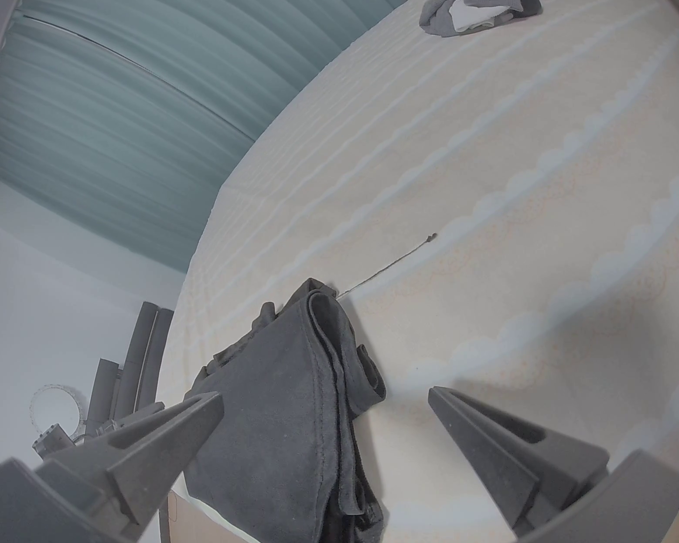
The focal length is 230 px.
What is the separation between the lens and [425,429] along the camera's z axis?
101 millimetres

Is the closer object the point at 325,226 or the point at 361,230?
the point at 361,230

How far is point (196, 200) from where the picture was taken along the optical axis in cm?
155.9

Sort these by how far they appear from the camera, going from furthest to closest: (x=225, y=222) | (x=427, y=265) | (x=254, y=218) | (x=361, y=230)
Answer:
1. (x=225, y=222)
2. (x=254, y=218)
3. (x=361, y=230)
4. (x=427, y=265)

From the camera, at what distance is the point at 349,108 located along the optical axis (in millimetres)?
364

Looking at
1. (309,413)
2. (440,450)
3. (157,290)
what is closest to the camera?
(440,450)

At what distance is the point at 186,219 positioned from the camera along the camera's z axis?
1.65m

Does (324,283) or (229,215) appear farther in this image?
(229,215)

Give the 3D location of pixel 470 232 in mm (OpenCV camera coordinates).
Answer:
(84, -25, 134)

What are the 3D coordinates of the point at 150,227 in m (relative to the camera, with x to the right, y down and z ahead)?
(-1.673, -0.413, 1.599)

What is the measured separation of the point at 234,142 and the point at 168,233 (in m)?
1.06

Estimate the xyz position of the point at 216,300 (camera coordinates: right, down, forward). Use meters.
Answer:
(-0.239, 0.055, 0.403)

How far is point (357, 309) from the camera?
17.0 centimetres

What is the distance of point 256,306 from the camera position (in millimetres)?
280

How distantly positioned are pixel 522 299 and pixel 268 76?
1590 millimetres

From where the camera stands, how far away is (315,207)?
0.28 meters

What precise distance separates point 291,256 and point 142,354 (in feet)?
7.02

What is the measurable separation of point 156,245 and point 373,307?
7.864 feet

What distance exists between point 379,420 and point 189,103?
1.75 metres

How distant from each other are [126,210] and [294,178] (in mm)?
2039

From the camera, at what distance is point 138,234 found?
63.24 inches

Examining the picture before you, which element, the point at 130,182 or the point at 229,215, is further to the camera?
the point at 130,182

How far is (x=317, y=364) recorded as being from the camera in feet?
0.45
